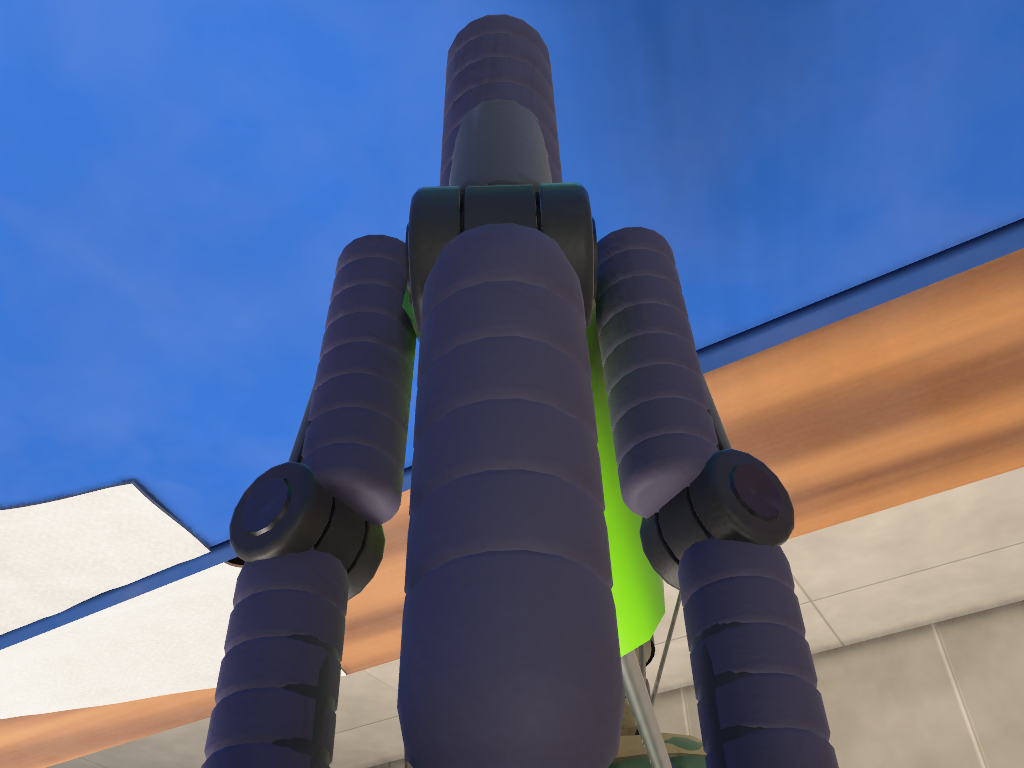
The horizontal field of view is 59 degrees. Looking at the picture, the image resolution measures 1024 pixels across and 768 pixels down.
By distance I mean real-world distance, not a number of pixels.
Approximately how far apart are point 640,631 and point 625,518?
3.9 centimetres

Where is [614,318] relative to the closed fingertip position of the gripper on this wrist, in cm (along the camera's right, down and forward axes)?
(1.6, 1.0, 0.1)

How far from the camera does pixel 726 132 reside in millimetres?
233

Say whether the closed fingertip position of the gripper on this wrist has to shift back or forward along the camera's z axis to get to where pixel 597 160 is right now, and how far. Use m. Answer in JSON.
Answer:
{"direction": "forward", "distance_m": 0.107}

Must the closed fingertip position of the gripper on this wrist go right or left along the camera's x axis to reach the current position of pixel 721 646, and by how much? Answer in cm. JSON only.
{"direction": "right", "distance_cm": 2.5}

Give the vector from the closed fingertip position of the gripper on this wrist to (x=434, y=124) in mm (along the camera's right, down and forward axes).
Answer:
(-19, -47, 99)

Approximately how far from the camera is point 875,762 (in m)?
1.88

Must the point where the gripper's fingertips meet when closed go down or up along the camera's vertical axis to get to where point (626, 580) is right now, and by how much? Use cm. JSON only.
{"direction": "down", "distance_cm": 5.8}

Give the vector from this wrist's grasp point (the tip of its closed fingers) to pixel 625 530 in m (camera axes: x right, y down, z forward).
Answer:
(0.022, 0.047, 0.036)

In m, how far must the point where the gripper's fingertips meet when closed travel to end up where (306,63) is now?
0.12

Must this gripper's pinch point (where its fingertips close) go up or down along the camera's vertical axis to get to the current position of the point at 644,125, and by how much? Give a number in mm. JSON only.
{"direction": "up", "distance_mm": 47}

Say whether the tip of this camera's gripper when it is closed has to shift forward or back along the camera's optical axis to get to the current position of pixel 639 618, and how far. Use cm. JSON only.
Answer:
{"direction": "forward", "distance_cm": 5.7}

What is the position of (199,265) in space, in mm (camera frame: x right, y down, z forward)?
(-91, -35, 263)

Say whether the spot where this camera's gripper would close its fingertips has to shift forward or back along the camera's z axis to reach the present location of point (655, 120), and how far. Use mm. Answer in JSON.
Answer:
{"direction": "forward", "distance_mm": 99}

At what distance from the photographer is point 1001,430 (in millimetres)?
344

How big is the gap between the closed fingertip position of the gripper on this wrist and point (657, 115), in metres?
0.12

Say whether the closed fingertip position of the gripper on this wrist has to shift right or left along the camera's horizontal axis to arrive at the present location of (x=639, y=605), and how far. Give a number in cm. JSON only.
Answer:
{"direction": "right", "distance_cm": 2.7}

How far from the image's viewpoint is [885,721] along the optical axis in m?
1.92
